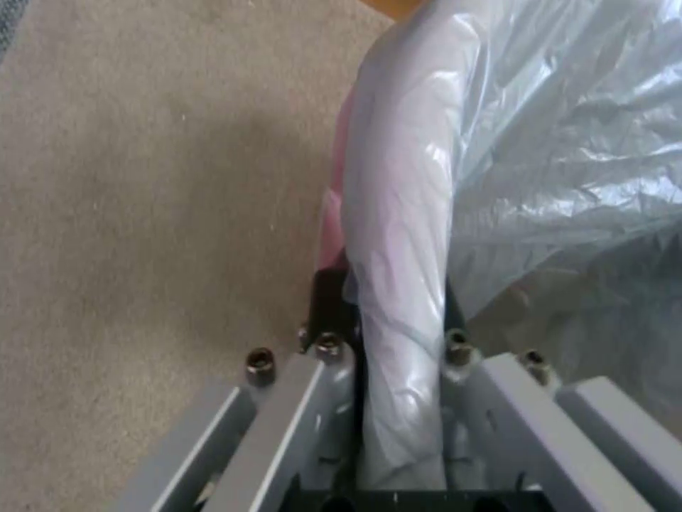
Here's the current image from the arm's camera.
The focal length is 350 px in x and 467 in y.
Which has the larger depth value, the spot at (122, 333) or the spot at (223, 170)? the spot at (223, 170)
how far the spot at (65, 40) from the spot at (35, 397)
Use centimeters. about 21.8 cm
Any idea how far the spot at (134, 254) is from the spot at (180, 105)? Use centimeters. about 10.8 cm
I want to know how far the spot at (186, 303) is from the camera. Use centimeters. about 28.8 cm
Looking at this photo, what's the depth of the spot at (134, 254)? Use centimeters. about 28.2 cm
